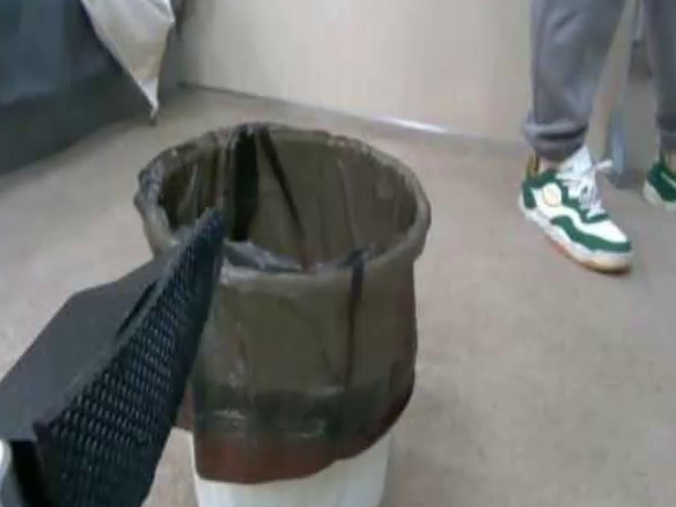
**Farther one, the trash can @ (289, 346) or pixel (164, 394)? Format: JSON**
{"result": "trash can @ (289, 346)"}

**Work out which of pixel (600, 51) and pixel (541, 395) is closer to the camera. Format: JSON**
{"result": "pixel (541, 395)"}

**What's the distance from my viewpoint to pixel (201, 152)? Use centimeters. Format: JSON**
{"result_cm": 58.2}

